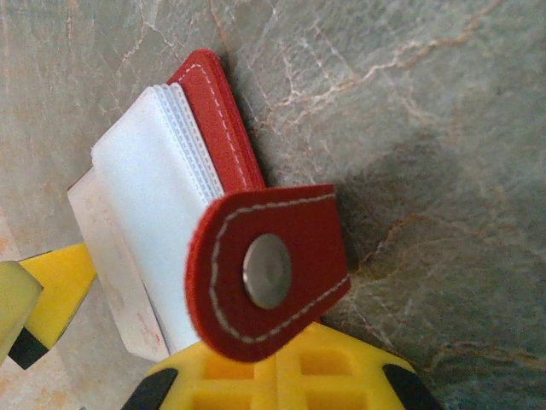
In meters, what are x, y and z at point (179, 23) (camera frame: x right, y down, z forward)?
(-0.027, -0.050, 0.092)

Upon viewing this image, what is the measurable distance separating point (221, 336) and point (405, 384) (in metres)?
0.036

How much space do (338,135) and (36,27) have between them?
0.192 meters

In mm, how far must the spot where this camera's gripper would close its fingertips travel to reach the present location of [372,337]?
28

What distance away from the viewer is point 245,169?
0.264 feet

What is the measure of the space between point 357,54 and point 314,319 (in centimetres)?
4.8

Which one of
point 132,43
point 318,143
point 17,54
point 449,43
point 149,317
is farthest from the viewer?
point 17,54

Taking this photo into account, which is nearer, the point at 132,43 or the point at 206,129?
the point at 206,129

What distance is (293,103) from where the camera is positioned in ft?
0.240

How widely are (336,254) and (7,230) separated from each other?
2.184ft

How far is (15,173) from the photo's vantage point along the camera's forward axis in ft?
1.134

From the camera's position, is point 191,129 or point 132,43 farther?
point 132,43

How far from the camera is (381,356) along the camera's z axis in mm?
67

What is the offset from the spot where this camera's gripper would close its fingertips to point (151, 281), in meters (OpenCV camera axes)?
(-0.046, -0.007, 0.027)

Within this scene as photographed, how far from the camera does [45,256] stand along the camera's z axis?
0.188m

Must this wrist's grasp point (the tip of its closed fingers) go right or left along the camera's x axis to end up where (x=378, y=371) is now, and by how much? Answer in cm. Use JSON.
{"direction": "right", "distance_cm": 1.9}

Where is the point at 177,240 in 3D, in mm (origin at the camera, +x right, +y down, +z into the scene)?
(-30, 11, 99)

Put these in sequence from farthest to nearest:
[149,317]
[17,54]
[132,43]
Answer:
1. [17,54]
2. [149,317]
3. [132,43]

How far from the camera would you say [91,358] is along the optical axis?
1.139 feet

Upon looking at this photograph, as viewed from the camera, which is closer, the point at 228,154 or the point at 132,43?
the point at 228,154

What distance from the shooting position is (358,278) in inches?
2.93

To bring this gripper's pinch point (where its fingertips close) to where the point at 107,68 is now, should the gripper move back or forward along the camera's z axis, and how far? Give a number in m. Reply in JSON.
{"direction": "forward", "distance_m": 0.037}

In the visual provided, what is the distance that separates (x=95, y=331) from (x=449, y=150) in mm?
329

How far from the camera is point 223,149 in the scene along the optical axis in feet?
0.273

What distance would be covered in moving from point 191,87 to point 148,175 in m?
0.030

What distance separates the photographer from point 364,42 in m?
0.059

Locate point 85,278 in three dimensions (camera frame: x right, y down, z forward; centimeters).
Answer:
(-11.3, 4.5, 19.5)
